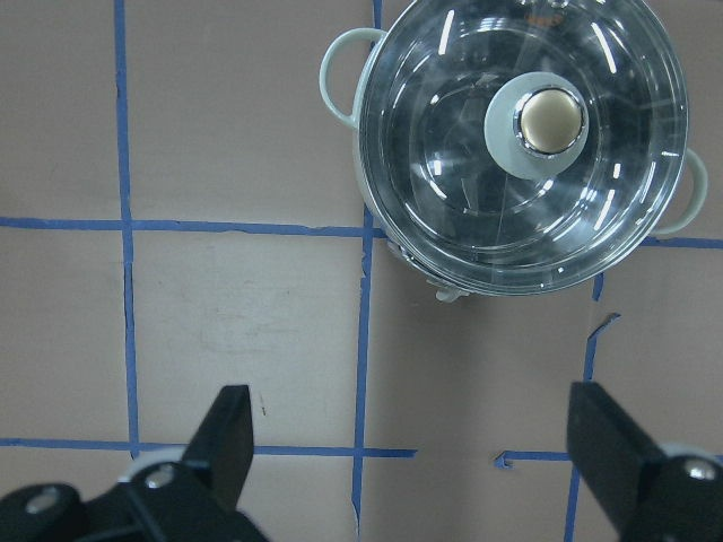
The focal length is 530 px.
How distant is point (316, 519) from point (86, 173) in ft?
1.43

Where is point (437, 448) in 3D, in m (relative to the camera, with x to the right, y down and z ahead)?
(0.072, 0.194, 0.571)

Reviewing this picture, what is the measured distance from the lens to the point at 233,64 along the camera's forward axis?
1.636ft

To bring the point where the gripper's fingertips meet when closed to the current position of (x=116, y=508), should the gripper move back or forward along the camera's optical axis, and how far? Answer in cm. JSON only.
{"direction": "back", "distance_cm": 6.3}

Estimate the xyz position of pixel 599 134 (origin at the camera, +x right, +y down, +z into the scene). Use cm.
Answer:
(18.9, -11.1, 43.7)

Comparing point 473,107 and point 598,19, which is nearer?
point 598,19

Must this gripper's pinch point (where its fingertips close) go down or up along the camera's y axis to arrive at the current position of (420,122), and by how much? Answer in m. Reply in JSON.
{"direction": "up", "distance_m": 0.166}

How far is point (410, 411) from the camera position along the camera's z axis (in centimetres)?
56.3

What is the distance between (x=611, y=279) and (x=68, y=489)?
54.1 centimetres

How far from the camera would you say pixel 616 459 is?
11.5 cm

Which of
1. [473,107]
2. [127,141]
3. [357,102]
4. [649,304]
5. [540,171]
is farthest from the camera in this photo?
[649,304]

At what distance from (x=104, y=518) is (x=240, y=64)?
47.4 centimetres

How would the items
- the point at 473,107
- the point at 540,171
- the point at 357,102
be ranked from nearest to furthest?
the point at 540,171 < the point at 357,102 < the point at 473,107

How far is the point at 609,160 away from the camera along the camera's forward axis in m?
0.43

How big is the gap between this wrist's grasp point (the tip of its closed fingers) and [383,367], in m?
0.40

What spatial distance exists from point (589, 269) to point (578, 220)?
64 mm

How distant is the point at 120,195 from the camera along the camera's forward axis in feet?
1.69

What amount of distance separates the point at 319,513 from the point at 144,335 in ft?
0.88

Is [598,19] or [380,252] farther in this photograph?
[380,252]

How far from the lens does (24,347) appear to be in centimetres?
54.1

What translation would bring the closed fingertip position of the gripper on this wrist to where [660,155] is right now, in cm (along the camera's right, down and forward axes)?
(20.4, -12.4, 23.4)

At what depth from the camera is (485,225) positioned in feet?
1.58

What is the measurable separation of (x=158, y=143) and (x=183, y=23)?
0.375 feet

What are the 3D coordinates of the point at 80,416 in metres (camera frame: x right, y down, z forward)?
(-0.306, 0.155, 0.556)

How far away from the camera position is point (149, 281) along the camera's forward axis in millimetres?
532

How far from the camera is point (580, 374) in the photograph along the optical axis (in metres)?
0.56

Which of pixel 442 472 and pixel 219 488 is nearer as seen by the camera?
pixel 219 488
